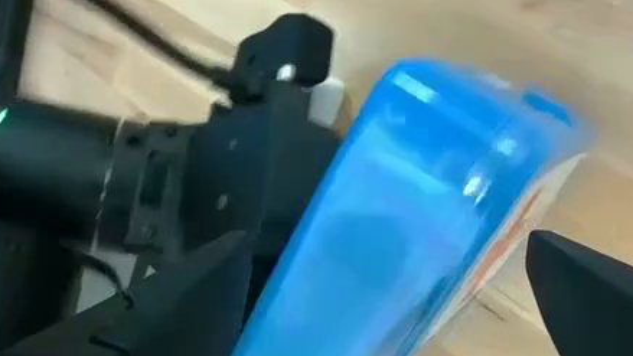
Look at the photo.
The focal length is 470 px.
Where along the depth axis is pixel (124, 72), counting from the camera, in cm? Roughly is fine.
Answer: Approximately 42 cm.
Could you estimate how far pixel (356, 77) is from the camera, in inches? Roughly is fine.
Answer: Approximately 11 in.
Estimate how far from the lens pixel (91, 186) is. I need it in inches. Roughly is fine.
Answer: Approximately 7 in.
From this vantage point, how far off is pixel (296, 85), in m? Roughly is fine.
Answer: Approximately 0.19 m.
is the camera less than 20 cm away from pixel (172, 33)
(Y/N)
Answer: N.
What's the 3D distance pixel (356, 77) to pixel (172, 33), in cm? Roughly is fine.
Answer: Approximately 18 cm.
